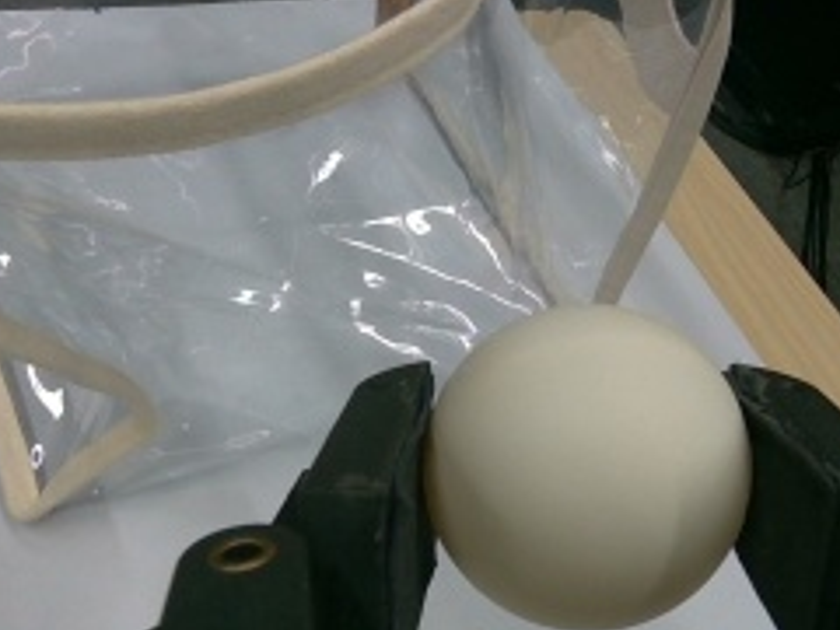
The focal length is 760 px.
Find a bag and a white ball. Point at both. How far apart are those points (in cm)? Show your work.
Bag: at (215, 201), depth ≈ 35.5 cm
White ball: at (586, 453), depth ≈ 8.2 cm
Difference across the image ≈ 17.5 cm
Depth difference = 35.5 - 8.2 = 27.3 cm
Straight-line distance = √(difference across the image² + depth difference²) = √(17.5² + 27.3²) = 32.4 cm
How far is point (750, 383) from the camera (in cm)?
9.8
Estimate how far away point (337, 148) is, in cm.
39.5
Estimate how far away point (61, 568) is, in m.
0.256
